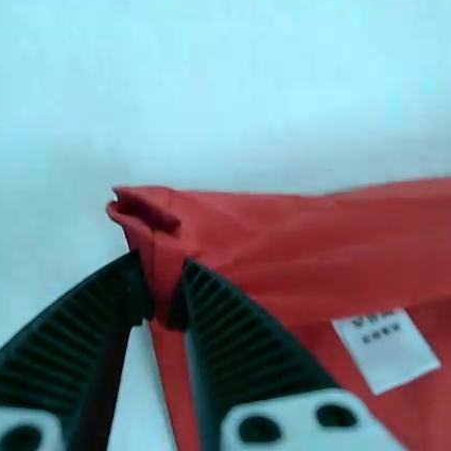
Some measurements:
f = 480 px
the white label width estimate ... 1.1 inches
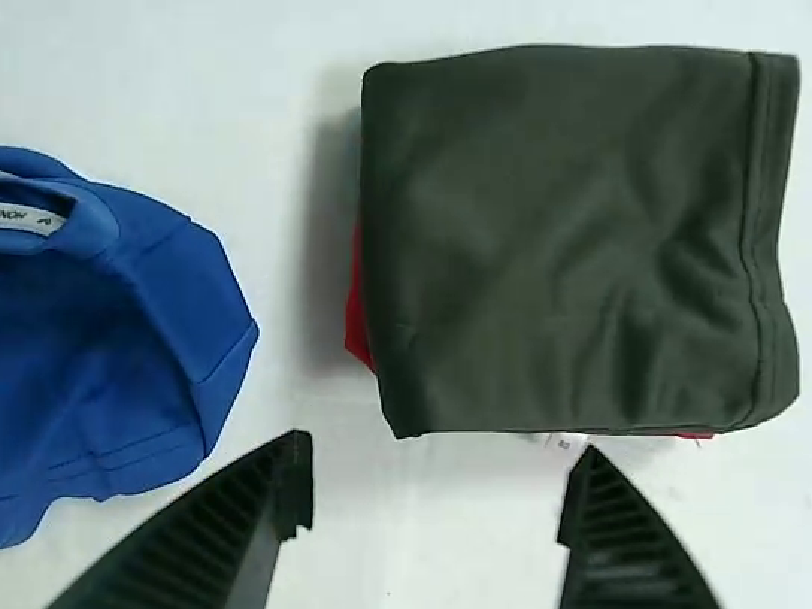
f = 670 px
the folded dark shirt width estimate ... 6.4 inches
